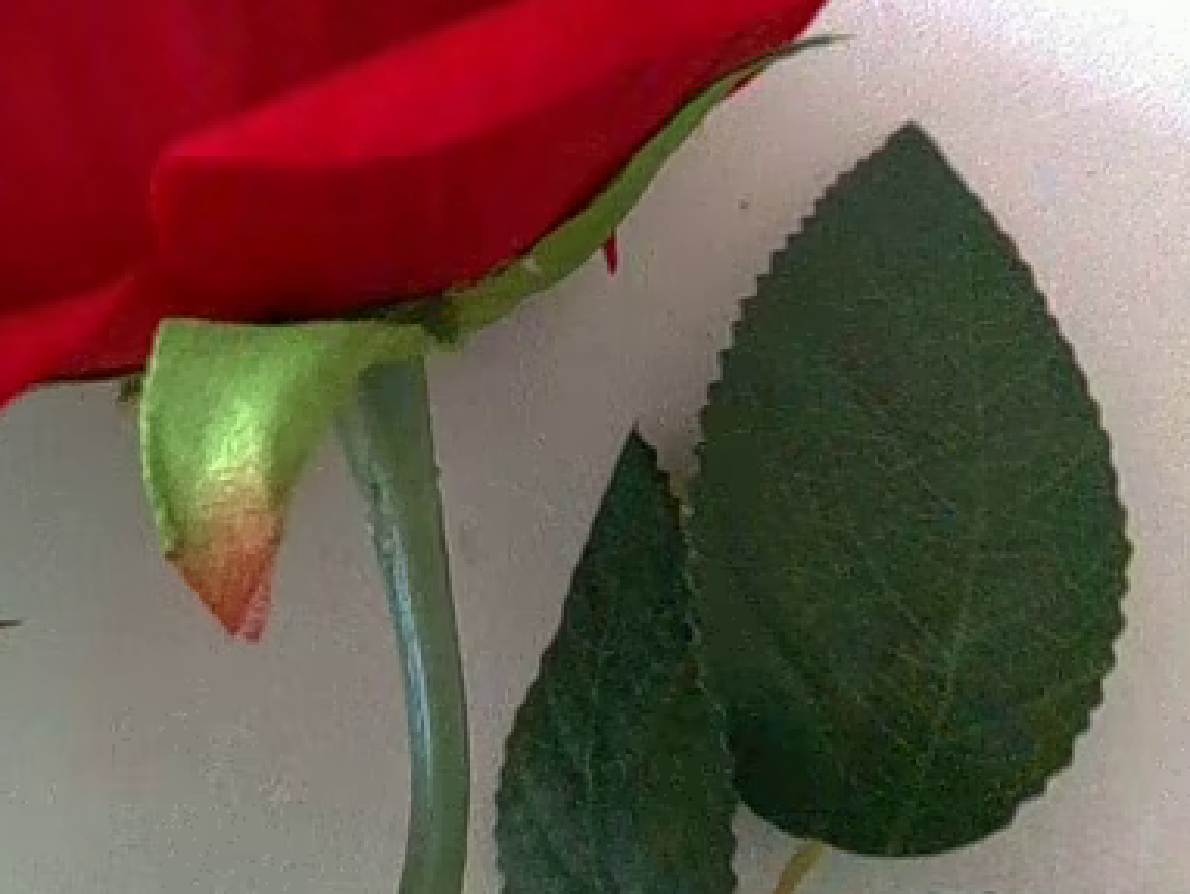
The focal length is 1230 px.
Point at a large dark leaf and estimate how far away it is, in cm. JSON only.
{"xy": [911, 537], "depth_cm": 12.7}
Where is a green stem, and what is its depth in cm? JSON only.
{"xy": [390, 450], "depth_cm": 13.3}
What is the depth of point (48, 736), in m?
0.131
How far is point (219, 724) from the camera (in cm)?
13.1
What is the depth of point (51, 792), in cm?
13.1
